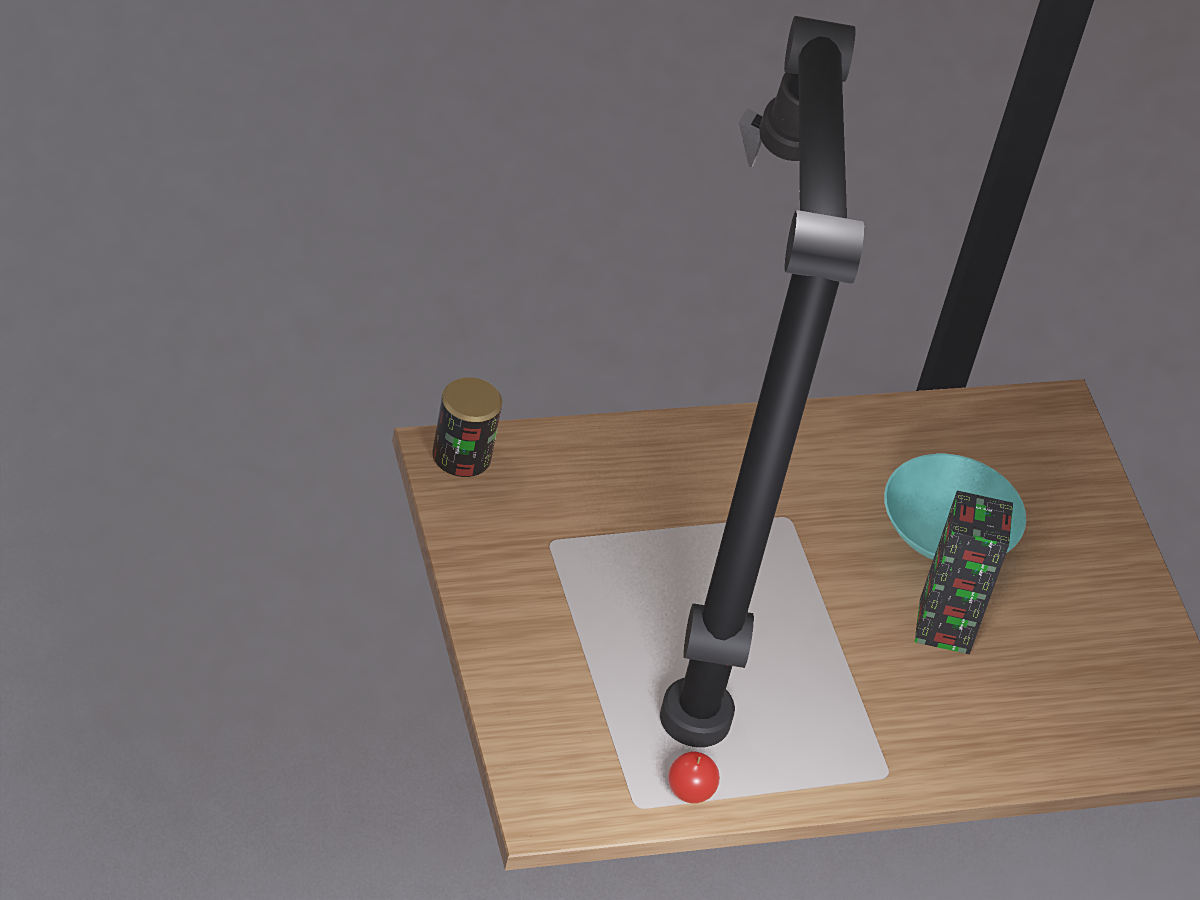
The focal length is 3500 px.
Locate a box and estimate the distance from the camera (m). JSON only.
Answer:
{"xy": [963, 572], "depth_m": 4.151}

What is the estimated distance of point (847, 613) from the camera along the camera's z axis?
4269 mm

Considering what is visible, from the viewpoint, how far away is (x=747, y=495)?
3.808 m

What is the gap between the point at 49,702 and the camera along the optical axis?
16.925 feet

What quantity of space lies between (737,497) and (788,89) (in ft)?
1.722

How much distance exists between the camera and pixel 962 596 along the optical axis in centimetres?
418.1

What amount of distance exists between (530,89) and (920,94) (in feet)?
2.384

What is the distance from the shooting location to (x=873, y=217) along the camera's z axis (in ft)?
20.192

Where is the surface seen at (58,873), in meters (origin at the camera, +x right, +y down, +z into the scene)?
(-0.767, 0.600, 4.957)

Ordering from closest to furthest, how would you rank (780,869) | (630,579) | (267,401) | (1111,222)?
(630,579), (780,869), (267,401), (1111,222)

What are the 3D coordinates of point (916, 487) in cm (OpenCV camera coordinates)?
(39.8, 4.7, 440.5)

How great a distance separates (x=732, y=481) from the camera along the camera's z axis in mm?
4389

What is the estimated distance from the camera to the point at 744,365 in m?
5.856

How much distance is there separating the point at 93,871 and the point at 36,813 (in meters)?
0.129

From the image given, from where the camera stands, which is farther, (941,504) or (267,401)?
(267,401)

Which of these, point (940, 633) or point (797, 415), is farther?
point (940, 633)

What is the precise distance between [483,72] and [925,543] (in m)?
2.143

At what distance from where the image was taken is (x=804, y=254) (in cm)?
354.4
